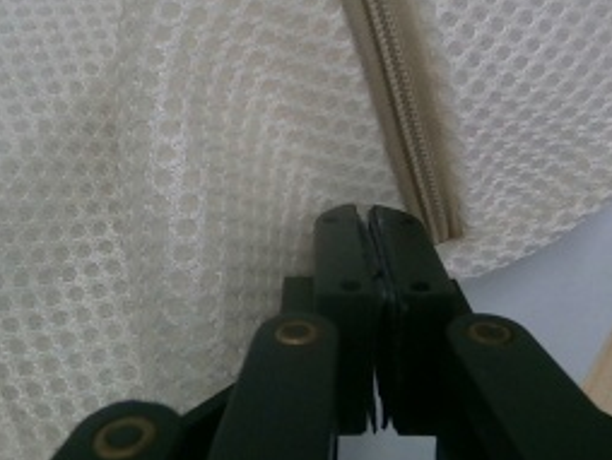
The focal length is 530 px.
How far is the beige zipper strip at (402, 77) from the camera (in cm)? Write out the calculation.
Physical span ≈ 1.0 cm
Endpoints: (372, 87), (425, 71)
Span in pixels = √((425 - 372)² + (87 - 71)²) = 55 px
Depth = focal length × physical span / span in pixels = 530 × 1.0 / 55 = 9.6 cm
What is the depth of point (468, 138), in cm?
10.4
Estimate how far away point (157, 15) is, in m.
0.089
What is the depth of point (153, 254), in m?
0.092
